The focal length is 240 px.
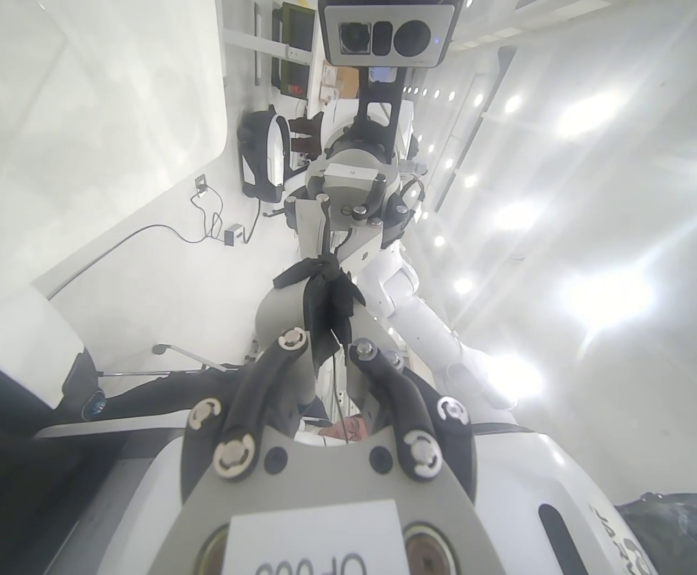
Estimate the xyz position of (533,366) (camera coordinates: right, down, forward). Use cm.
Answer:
(285.9, 122.3, 398.7)

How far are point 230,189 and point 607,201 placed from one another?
4573mm

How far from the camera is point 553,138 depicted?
3929mm

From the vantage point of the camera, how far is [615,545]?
11.00 inches

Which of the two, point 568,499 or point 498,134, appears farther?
point 498,134

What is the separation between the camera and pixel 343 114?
0.260 metres

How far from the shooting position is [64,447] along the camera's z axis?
1.314 ft

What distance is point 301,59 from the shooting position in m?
1.477

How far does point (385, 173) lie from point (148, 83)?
0.268 metres

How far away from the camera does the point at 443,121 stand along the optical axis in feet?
19.008

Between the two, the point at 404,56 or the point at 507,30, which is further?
the point at 507,30

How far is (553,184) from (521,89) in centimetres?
194.2

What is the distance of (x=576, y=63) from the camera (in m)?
3.721

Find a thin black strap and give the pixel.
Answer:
(335,371)

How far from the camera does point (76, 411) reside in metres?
0.529

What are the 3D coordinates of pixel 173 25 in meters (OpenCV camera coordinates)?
(-0.191, -0.286, 0.254)

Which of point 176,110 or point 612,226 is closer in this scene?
point 176,110

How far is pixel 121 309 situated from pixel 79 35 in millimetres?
1258
